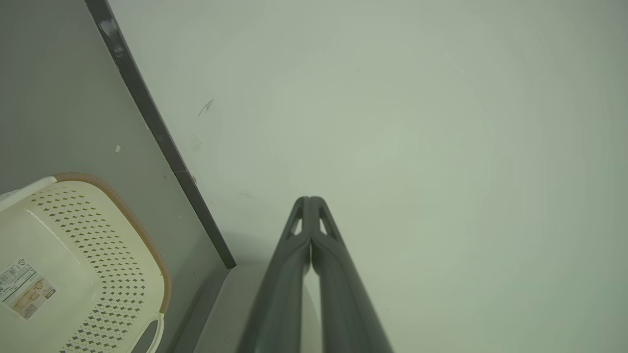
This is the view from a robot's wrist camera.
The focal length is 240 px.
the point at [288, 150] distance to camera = 51.9 centimetres
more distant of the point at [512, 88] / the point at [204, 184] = the point at [204, 184]
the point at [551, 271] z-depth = 55.7 centimetres
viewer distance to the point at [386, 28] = 39.3 centimetres
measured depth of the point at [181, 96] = 50.6 centimetres
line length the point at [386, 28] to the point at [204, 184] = 52.1 centimetres
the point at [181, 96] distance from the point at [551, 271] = 95.0 centimetres
